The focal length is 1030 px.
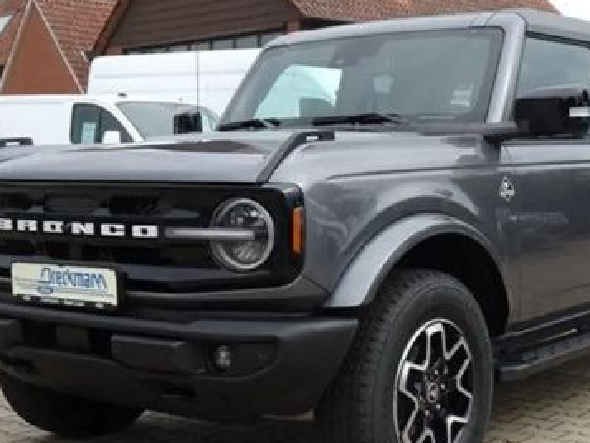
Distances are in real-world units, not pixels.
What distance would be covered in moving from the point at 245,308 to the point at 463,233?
1.01 meters

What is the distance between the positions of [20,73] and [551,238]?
98.3ft

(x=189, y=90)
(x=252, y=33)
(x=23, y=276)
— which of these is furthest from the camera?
(x=252, y=33)

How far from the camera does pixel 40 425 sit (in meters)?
4.78

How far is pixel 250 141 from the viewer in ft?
12.7

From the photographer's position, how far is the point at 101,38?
92.5 feet

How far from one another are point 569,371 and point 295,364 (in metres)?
3.49

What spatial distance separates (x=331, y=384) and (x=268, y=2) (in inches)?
799

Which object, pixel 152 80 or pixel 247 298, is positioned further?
pixel 152 80

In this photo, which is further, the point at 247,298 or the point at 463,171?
the point at 463,171

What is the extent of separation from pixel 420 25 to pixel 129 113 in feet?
25.6

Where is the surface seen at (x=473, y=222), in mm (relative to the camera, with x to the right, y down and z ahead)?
(699, 3, 4027)

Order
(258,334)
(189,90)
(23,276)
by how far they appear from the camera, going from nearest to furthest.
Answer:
(258,334) → (23,276) → (189,90)

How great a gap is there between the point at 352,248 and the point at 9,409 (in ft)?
9.14

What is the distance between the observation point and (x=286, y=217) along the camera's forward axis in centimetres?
328

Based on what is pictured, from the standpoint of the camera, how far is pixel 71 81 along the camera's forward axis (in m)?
30.0

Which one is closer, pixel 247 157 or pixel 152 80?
pixel 247 157

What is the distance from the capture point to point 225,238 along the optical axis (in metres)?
3.33

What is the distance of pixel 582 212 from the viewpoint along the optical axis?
187 inches

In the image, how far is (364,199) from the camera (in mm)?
3549

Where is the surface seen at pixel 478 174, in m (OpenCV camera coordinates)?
(0.73, -0.19, 4.10)

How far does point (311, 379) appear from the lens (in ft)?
10.9

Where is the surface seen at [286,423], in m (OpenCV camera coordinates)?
(-0.04, 0.99, 5.04)
